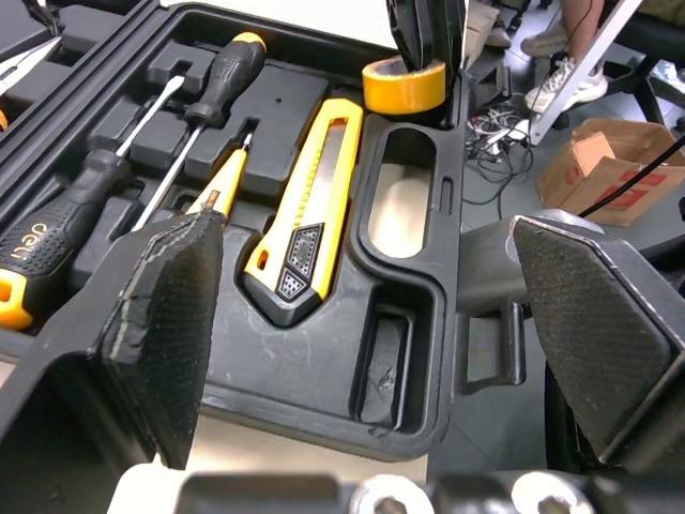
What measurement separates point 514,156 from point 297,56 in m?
1.150

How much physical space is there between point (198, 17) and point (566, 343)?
27.7 centimetres

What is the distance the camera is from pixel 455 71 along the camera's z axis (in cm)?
23.3

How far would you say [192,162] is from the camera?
0.660 feet

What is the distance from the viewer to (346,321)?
0.167 meters

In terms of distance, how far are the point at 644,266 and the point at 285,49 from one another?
25.1 centimetres

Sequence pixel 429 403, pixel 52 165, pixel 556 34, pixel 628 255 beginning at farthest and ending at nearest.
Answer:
pixel 556 34
pixel 52 165
pixel 429 403
pixel 628 255

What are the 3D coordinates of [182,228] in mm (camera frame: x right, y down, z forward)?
(-31, -5, 80)

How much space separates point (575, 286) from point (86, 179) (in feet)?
0.654

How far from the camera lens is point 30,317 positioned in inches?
6.13

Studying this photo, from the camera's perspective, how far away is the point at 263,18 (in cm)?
25.9

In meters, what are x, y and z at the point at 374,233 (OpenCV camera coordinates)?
(0.015, -0.010, 0.206)

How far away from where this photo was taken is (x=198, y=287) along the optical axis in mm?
79

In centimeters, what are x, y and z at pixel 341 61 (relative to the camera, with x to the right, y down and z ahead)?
(-0.1, -12.0, 26.2)

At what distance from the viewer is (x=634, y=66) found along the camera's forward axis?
4.263ft

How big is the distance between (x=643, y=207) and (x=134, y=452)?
1.331 m

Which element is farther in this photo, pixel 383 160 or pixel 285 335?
pixel 383 160

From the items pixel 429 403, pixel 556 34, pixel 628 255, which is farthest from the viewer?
pixel 556 34

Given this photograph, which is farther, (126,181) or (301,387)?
(126,181)

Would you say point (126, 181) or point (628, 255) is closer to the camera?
point (628, 255)

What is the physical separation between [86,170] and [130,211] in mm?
31

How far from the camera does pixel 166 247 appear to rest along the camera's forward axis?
7.0cm

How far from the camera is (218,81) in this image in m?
0.226
